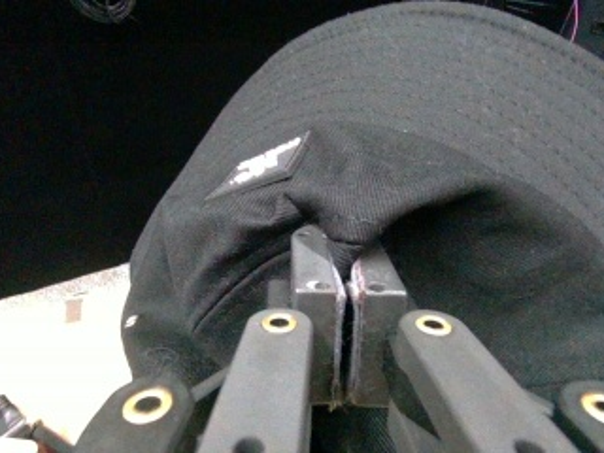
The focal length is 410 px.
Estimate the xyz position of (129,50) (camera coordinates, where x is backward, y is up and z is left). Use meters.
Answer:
(-0.910, 0.399, 0.390)

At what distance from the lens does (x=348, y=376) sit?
0.085 meters

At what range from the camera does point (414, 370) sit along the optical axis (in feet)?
0.212

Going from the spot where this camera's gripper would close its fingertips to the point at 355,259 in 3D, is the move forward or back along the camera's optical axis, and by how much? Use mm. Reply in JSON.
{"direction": "back", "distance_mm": 23}

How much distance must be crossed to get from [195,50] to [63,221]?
0.567m

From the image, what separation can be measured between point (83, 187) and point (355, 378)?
1129mm

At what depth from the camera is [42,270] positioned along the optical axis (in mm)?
1125

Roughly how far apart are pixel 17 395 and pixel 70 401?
0.062 m

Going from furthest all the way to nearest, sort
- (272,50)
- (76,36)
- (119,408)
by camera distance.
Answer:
(272,50), (76,36), (119,408)

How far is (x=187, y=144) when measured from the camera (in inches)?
43.52

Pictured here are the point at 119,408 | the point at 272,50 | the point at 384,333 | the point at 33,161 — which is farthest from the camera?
the point at 272,50

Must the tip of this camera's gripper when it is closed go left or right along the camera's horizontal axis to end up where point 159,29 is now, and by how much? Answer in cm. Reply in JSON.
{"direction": "left", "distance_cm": 32.8}

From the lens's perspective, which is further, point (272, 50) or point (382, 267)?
point (272, 50)

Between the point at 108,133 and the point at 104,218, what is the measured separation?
0.823 feet

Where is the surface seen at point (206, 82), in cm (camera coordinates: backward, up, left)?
(-103.2, 36.6, 24.2)

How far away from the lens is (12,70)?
0.836 metres

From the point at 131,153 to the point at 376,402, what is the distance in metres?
1.092

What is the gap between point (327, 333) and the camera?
0.260 feet

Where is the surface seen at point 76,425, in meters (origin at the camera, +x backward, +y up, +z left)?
(-0.412, -0.205, 0.232)

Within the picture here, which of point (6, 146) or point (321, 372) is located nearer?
point (321, 372)

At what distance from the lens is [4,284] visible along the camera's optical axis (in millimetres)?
1098

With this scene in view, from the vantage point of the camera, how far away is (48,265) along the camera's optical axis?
1123 millimetres

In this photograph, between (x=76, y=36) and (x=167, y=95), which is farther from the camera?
(x=167, y=95)

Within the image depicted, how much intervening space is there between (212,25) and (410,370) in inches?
41.35

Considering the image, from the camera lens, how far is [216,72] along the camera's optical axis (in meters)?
1.029

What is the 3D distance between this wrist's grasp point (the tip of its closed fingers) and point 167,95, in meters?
1.012

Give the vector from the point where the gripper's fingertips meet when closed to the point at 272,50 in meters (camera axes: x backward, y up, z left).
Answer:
(-0.951, 0.466, 0.082)
